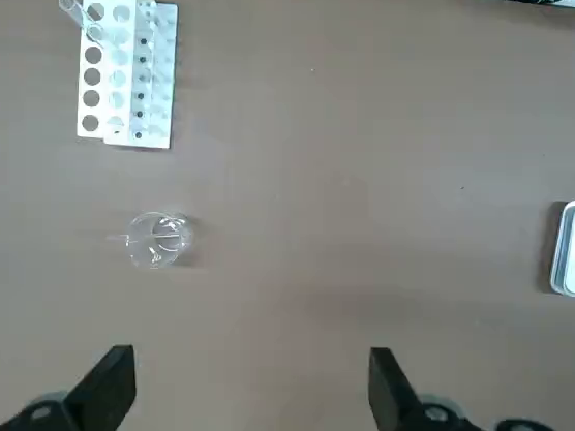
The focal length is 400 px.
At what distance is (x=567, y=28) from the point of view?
0.641 metres

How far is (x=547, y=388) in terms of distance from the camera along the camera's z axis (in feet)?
2.190

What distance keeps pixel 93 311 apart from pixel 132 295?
0.229ft

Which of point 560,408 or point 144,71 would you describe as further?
point 560,408

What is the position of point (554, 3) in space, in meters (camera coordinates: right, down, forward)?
(0.415, -0.329, 0.638)

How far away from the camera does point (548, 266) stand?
65.7 centimetres

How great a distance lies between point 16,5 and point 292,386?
2.423 feet

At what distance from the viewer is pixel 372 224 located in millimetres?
643

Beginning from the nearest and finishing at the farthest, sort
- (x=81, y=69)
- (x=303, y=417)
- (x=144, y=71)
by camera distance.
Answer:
(x=81, y=69)
(x=144, y=71)
(x=303, y=417)

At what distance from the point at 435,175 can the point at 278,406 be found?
1.487ft

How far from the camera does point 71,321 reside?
0.631m

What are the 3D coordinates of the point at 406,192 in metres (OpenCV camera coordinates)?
(0.189, -0.036, 0.642)

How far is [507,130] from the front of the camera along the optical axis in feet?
2.114

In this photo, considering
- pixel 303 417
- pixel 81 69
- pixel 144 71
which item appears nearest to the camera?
pixel 81 69

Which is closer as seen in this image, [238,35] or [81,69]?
[81,69]

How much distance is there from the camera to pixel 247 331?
0.642m

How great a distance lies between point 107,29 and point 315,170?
1.139 ft

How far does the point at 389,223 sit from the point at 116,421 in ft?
1.858

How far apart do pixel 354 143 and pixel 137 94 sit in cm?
34.5

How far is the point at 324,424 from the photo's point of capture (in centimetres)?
65.5

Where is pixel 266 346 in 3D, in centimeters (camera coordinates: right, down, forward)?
(-3.4, 21.3, 64.5)

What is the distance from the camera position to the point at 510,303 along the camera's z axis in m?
0.658
